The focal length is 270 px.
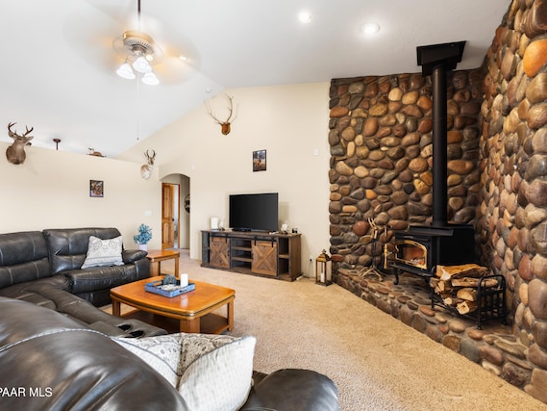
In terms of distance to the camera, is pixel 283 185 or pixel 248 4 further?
pixel 283 185

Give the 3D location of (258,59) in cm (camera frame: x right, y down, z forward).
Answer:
(-23, -211, 391)

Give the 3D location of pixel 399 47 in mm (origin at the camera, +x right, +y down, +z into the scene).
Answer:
(1533, -1925, 3369)

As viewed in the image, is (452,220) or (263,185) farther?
(263,185)

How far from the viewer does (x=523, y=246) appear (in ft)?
6.92

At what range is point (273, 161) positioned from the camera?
4987mm

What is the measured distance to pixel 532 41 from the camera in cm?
208

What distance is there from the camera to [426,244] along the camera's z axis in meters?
3.09

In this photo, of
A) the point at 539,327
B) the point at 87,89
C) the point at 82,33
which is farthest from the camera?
the point at 87,89

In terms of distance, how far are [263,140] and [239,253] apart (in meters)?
2.20

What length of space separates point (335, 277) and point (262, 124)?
9.86ft

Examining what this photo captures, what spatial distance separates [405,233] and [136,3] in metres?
4.05

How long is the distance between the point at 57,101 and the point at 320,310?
5.29 m

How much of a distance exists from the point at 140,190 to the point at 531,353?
6.32m

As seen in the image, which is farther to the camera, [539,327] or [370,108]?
[370,108]

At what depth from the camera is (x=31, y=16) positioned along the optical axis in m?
3.04

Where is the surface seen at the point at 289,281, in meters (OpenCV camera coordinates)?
(0.26, 1.22, 4.36)

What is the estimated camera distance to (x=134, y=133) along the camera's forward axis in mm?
6207

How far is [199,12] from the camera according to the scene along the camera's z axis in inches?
116

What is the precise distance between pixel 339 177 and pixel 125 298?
3.38 meters

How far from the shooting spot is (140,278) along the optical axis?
3648 mm

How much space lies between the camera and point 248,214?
501 cm

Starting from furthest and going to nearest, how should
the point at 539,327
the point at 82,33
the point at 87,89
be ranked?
the point at 87,89 → the point at 82,33 → the point at 539,327
